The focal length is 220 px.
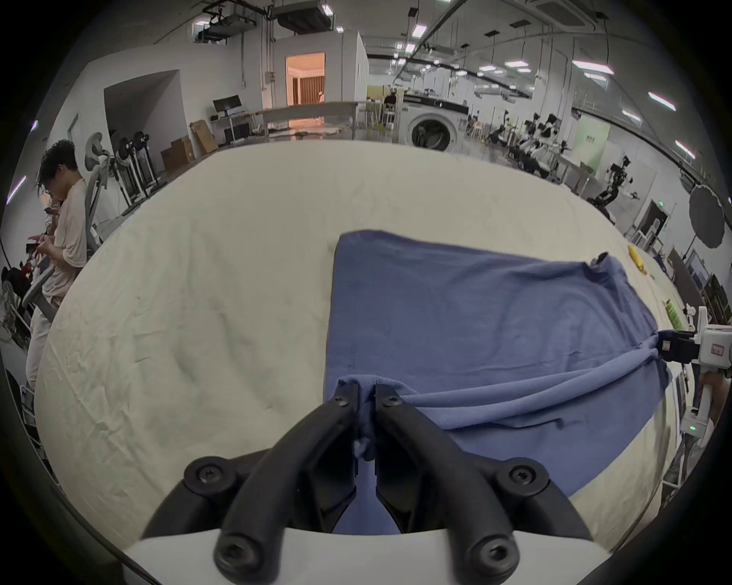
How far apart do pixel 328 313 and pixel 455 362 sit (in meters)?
0.12

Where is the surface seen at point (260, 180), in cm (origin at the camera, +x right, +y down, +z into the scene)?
(-23.1, -24.6, 39.6)

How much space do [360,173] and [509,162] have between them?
17.716 ft

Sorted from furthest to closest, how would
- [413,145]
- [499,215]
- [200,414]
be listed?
[413,145] → [499,215] → [200,414]

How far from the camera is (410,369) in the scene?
15.9cm

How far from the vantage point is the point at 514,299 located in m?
0.20

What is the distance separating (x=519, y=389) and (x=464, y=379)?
5.5 centimetres

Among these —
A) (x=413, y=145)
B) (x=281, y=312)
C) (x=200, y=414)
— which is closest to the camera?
(x=200, y=414)

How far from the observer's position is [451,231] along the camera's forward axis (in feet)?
0.96

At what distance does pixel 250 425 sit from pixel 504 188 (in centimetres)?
69.5

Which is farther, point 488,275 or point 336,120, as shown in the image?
point 336,120

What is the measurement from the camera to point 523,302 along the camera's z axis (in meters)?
0.20

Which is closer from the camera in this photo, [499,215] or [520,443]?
[520,443]

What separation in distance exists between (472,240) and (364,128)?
5.96 metres

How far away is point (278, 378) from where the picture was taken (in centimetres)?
14.9

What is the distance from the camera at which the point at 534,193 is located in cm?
50.1

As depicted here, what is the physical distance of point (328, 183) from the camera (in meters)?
0.38

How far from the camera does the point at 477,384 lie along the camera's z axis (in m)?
0.15

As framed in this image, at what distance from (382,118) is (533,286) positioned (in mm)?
6348

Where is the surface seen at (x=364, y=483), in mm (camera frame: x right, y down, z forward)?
(-1, 132, 111)

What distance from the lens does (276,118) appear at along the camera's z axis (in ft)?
4.04

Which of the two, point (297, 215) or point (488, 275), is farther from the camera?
point (297, 215)

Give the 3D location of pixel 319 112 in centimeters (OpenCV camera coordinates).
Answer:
(-35.2, -135.6, 122.5)
